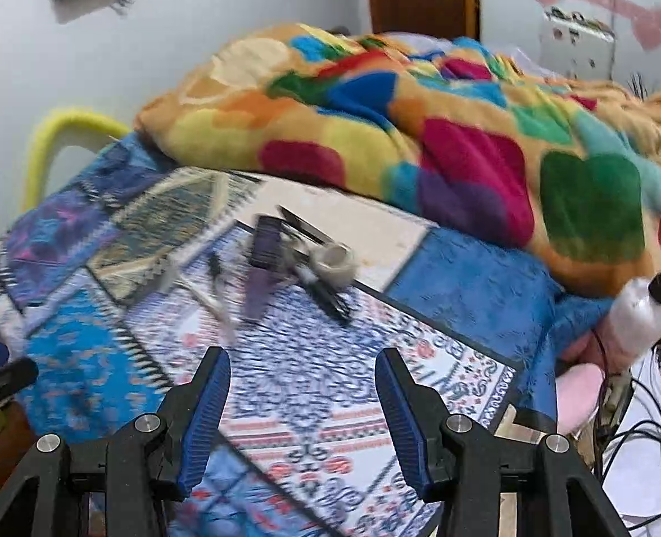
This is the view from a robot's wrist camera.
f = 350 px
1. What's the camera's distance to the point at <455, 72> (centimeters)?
68.0 centimeters
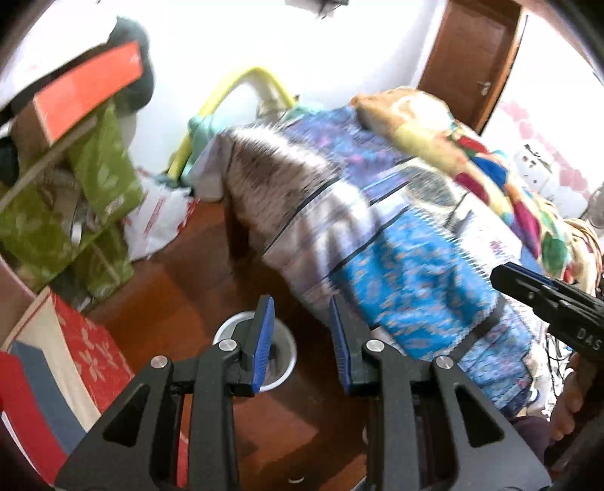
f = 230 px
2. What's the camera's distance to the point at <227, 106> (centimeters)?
93.4 centimeters
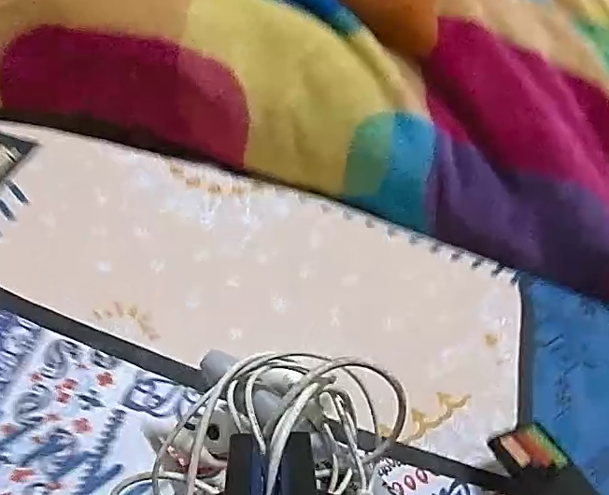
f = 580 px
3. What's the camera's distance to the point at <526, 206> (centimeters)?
29.5 centimeters
